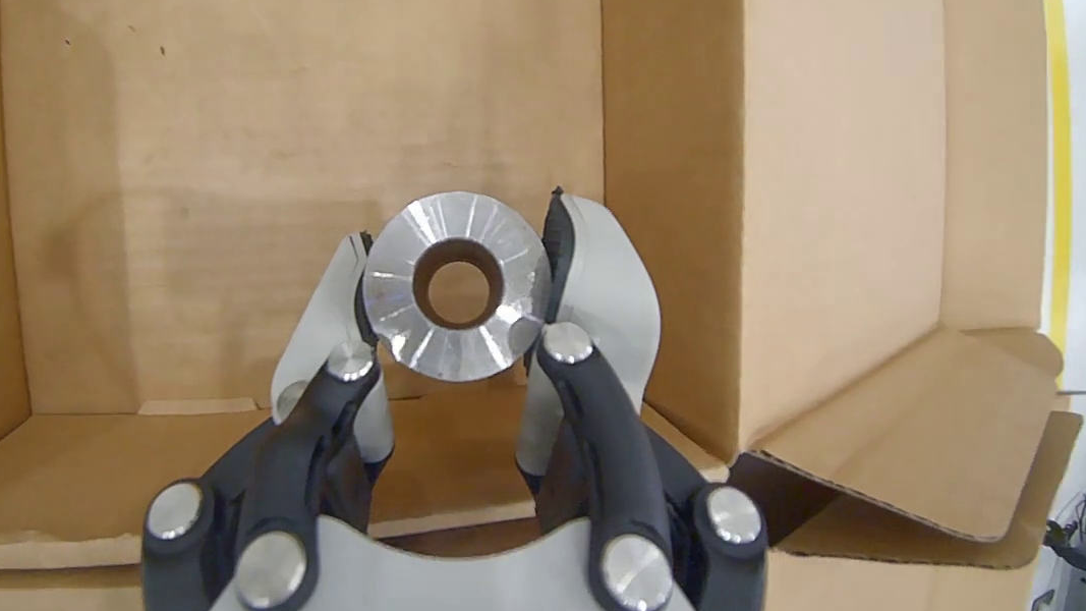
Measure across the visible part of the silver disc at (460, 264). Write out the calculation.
Actual size: about 4.1 cm
Edge pixels: (436, 378), (475, 194)
Size in the image = sqrt((475 - 436)^2 + (378 - 194)^2) = 188 px
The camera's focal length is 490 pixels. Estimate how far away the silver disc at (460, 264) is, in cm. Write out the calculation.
Depth = focal length * actual size / size in the image = 490 * 4.1 / 188 = 10.7 cm
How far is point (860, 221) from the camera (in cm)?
16.1
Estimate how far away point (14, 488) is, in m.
0.117
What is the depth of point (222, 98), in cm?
16.1
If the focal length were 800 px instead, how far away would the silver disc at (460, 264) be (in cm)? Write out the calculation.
Depth = focal length * actual size / size in the image = 800 * 4.1 / 188 = 17.4 cm
